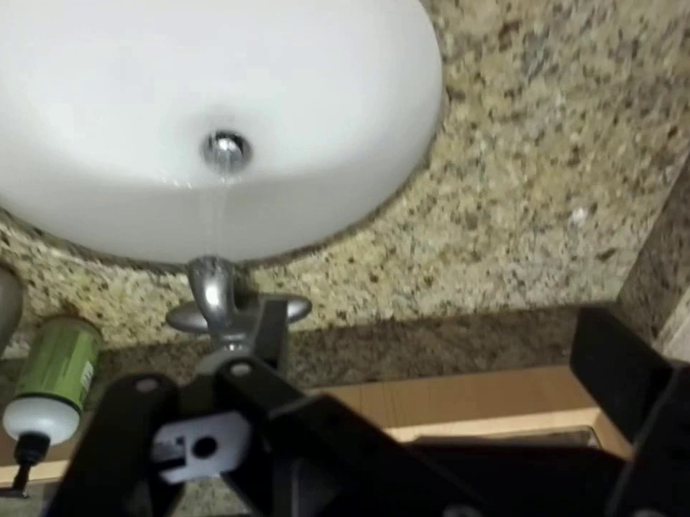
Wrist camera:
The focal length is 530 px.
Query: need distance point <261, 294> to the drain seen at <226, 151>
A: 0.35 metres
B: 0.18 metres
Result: B
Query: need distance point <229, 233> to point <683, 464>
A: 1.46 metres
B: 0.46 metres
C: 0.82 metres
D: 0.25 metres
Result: B
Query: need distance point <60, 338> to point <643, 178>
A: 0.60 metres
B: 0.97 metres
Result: A
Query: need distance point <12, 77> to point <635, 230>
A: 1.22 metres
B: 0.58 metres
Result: B
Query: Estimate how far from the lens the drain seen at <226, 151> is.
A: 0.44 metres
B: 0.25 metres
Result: A
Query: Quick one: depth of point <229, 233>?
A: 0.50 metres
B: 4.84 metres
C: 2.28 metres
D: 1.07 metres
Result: A
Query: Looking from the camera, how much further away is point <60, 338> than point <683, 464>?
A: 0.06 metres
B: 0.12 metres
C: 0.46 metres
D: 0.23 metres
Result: C
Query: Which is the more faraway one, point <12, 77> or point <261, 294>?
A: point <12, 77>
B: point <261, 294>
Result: B
